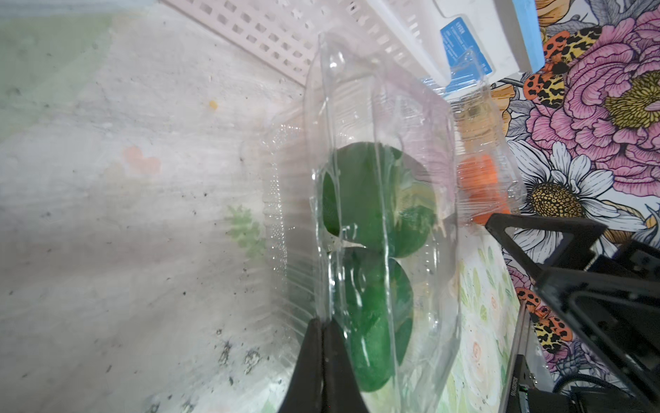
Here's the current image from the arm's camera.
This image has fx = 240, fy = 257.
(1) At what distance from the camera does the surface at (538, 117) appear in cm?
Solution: 57.4
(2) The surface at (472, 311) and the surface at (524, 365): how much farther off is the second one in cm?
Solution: 7.5
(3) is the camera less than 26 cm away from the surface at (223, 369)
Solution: Yes
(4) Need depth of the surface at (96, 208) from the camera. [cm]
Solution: 10.5
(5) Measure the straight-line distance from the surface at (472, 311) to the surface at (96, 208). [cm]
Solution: 45.0
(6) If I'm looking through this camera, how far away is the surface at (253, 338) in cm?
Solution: 13.9
